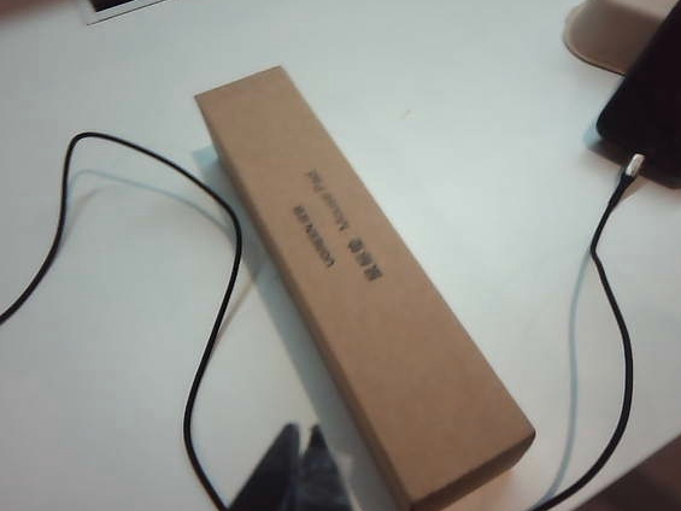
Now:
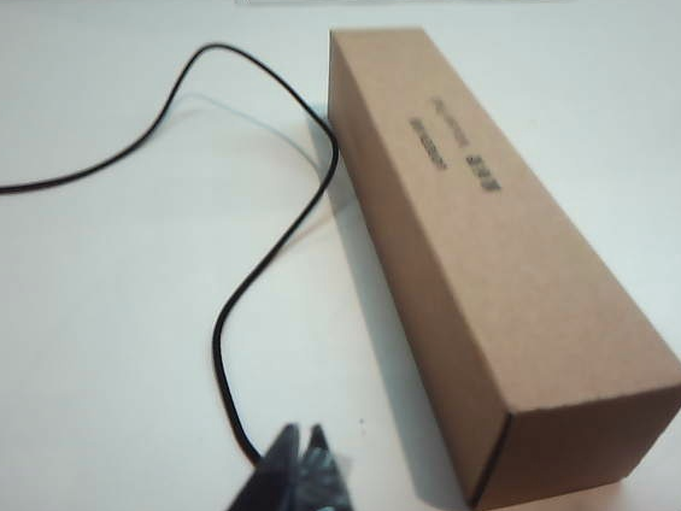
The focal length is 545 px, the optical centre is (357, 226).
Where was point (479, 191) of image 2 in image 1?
[364, 282]
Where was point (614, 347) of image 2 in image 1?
[478, 419]
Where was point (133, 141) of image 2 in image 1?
[48, 254]
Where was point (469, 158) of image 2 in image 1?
[351, 244]
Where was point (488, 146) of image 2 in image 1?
[365, 223]
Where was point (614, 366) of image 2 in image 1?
[479, 438]
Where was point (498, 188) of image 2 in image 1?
[379, 275]
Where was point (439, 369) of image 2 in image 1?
[365, 436]
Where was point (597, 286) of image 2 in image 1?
[463, 360]
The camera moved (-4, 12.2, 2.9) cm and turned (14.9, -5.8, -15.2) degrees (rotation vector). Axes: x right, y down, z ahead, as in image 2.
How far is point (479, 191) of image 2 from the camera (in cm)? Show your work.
Same point in image 1: (364, 282)
Lens distortion: small
Corrected for the turn = (364, 282) rotated by (-14.9, 5.8, 15.2) degrees = (386, 439)
Disparity in y = 439 - 191 = 248 px
Pixels from centre = 439 - 226 = 213 px
Depth = (focal length · move down - pixels from centre · move ahead) / disparity = (545 · 12.2 - 213 · 2.9) / 248 = (6649 - 617.7) / 248 = 6031.3 / 248 = 24.3 cm
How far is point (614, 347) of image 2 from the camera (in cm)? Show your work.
Same point in image 1: (478, 419)
Lens distortion: small
Corrected for the turn = (478, 419) rotated by (-14.9, 5.8, 15.2) degrees = (474, 645)
Disparity in y = 645 - 347 = 298 px
Pixels from centre = 645 - 226 = 419 px
Depth = (focal length · move down - pixels from centre · move ahead) / disparity = (545 · 12.2 - 419 · 2.9) / 298 = (6649 - 1215.1) / 298 = 5433.9 / 298 = 18.2 cm
